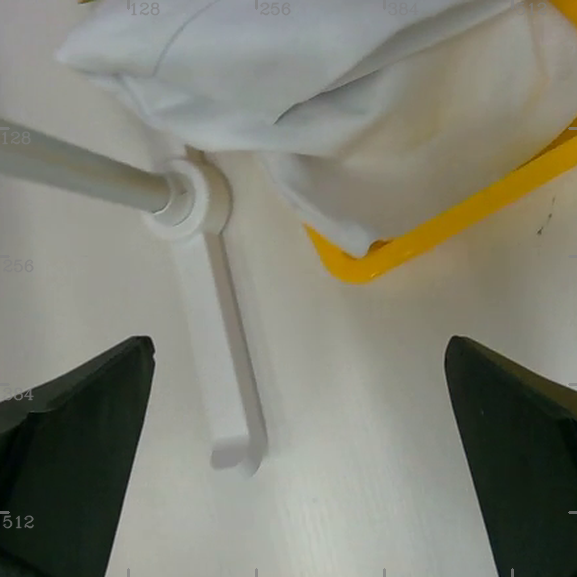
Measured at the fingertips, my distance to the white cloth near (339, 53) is 14.5 cm.
